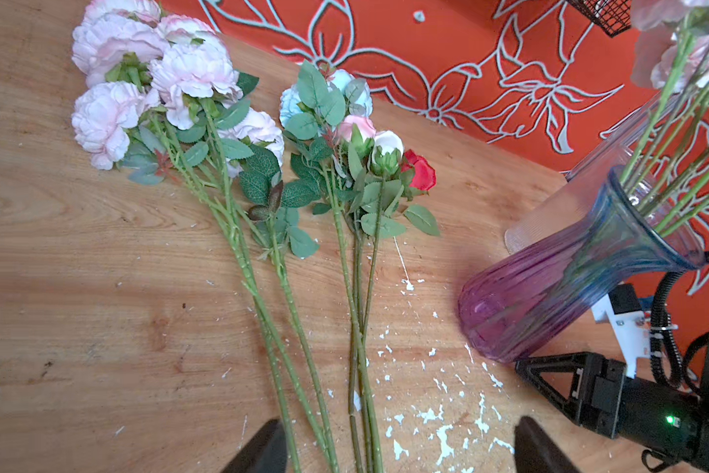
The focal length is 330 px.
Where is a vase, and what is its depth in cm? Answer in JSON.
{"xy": [519, 303], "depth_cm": 34.4}
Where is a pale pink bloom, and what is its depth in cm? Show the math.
Position in the image: (113, 104)
Endpoints: (86, 150), (128, 83)
Apparent size = sqrt((128 - 86)^2 + (150 - 83)^2) = 79 px
Actual size: about 6.3 cm
Depth = focal length * actual size / apparent size = 330 * 6.3 / 79 = 26.3 cm
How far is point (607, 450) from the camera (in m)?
0.41
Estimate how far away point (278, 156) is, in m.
0.37
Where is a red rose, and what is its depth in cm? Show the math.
Position in the image: (424, 174)
Endpoints: (403, 154), (430, 188)
Apparent size = sqrt((430 - 403)^2 + (188 - 154)^2) = 43 px
Actual size: about 5.8 cm
Depth = focal length * actual size / apparent size = 330 * 5.8 / 43 = 44.5 cm
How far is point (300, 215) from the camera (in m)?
0.38
